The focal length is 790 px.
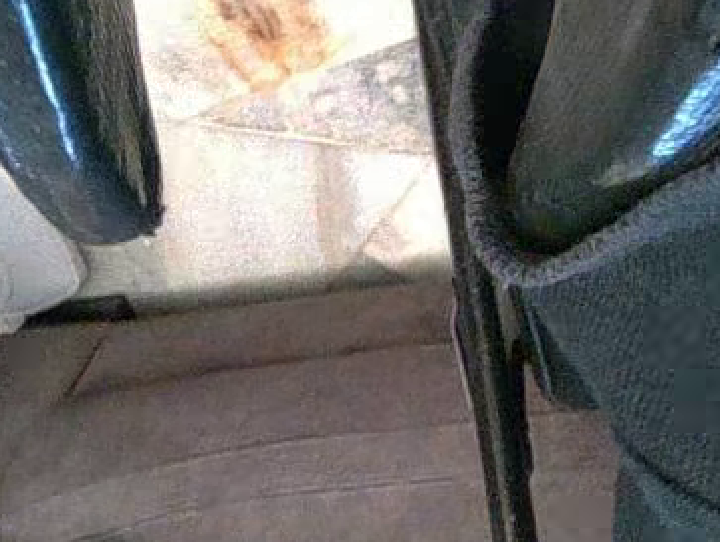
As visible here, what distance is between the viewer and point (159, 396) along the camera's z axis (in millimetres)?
706

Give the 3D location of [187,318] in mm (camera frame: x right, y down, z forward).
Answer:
(-187, 51, 858)

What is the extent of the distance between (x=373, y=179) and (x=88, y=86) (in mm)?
807

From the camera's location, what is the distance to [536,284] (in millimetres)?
102

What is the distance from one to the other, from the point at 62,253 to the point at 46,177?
867mm

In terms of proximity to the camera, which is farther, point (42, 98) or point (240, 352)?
point (240, 352)

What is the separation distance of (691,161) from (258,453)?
0.568 metres

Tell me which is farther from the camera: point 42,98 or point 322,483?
point 322,483

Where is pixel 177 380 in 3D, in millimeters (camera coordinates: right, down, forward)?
(-169, 101, 733)

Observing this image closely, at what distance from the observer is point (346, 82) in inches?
32.01

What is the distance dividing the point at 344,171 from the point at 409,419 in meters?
0.345

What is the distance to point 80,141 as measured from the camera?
0.069 meters

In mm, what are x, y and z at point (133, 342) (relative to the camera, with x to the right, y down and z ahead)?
(-240, 75, 836)

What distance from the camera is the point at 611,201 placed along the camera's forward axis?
0.086 meters

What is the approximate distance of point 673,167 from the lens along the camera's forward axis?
0.251ft

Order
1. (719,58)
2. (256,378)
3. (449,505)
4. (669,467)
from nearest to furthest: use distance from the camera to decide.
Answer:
(719,58) → (669,467) → (449,505) → (256,378)

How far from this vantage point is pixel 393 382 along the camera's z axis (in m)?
0.647

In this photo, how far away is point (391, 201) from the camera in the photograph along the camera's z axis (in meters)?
0.879

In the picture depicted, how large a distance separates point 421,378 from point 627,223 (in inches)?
22.50

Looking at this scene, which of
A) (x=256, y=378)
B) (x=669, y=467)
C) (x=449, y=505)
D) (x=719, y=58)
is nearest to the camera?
(x=719, y=58)

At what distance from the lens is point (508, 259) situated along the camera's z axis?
0.333 feet

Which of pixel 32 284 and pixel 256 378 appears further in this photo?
pixel 32 284

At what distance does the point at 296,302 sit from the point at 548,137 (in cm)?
75.5
